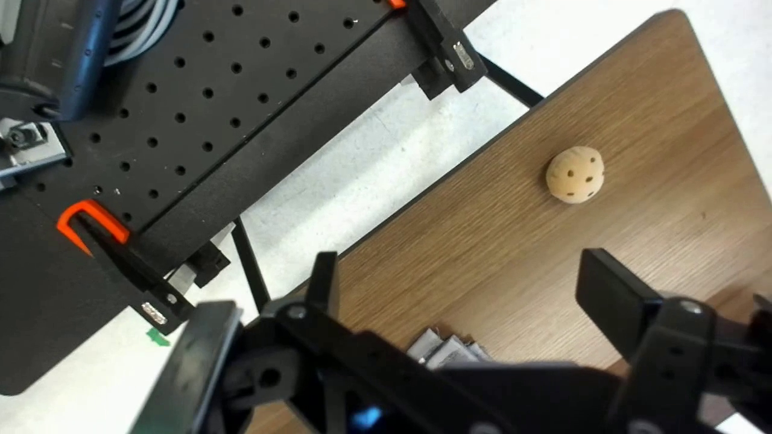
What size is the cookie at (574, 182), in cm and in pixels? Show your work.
True size ≈ 5.1 cm
Opposite edges: (574, 146), (574, 204)
Size in the image = 204 − 146 = 58 px
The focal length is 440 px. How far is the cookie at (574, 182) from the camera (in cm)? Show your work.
Depth = focal length × true size / size in the image = 440 × 5.1 / 58 = 38.7 cm
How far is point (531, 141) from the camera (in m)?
0.411
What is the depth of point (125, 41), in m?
0.281
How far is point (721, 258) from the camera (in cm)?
46.7
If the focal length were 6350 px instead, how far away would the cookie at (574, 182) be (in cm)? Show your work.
Depth = focal length × true size / size in the image = 6350 × 5.1 / 58 = 558.4 cm
